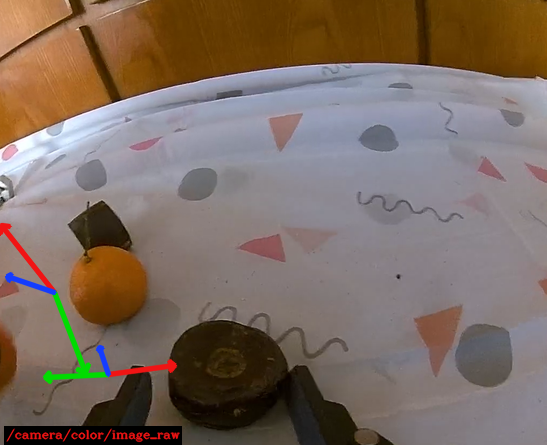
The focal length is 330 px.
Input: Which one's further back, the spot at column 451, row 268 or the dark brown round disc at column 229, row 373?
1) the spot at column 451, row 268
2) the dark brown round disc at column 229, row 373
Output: 1) the spot at column 451, row 268
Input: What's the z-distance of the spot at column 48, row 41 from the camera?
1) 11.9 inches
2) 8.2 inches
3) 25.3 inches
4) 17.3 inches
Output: 1) 11.9 inches
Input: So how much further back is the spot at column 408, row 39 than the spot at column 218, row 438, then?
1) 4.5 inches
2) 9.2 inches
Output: 2) 9.2 inches
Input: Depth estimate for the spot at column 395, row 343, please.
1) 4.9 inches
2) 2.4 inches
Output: 1) 4.9 inches
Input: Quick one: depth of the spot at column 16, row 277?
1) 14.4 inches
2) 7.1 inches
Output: 2) 7.1 inches
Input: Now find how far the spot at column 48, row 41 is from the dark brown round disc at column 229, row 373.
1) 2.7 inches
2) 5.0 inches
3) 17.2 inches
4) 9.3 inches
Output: 3) 17.2 inches
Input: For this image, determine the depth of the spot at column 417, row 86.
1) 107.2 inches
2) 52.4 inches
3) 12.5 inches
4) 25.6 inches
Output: 3) 12.5 inches
